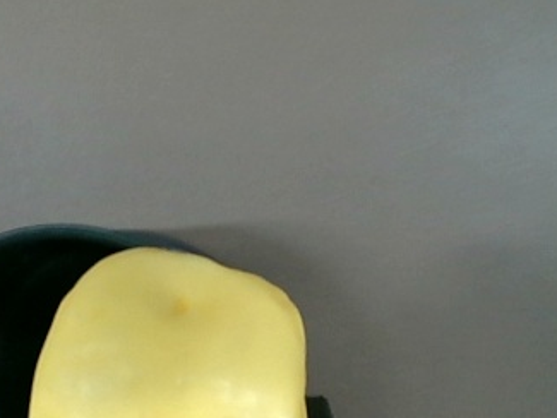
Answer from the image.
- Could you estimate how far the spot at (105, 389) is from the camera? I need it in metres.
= 0.123
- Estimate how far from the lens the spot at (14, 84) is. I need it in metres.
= 0.341
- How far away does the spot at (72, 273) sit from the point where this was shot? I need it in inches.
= 12.7
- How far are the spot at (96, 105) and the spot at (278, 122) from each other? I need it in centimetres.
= 9.5
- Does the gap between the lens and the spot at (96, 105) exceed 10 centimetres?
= Yes.
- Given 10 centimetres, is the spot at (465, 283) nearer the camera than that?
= No.
